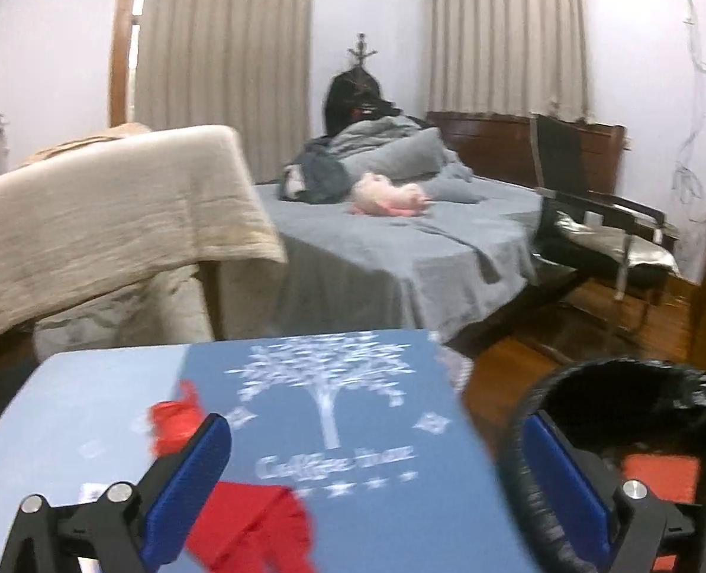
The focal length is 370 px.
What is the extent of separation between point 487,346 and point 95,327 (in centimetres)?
181.8

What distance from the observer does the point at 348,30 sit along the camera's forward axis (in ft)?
8.854

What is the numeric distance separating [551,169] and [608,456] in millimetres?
1160

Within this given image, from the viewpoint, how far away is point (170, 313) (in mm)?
1608

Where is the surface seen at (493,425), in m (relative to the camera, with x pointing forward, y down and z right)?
(0.950, 0.405, 0.409)

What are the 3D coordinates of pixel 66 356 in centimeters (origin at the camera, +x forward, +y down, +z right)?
(41.3, 9.5, -43.5)

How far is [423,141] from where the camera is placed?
1.607 meters

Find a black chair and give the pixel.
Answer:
(595, 226)

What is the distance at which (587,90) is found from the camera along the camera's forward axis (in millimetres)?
1845

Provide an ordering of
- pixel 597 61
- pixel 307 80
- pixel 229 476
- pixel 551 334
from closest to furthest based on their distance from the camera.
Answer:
1. pixel 229 476
2. pixel 551 334
3. pixel 597 61
4. pixel 307 80

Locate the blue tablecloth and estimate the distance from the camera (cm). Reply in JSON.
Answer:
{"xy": [376, 528], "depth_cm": 22.0}

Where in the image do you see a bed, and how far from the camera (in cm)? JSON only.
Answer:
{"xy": [406, 245], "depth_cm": 98.3}

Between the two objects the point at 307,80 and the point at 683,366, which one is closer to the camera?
the point at 683,366

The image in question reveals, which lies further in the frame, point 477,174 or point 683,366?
point 477,174

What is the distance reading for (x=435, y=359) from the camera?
43.4 centimetres

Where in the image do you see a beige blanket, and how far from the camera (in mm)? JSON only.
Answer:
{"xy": [108, 220], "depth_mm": 549}

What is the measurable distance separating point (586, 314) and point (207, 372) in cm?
175.3

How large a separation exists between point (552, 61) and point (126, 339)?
3111 mm

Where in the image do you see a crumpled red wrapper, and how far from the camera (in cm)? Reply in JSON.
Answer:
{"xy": [170, 422], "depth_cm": 27.1}

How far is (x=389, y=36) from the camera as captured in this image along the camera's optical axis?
2955 millimetres

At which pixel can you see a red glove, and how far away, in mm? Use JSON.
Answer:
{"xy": [263, 551], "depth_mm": 191}

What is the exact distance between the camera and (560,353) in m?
1.222

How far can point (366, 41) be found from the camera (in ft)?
9.274
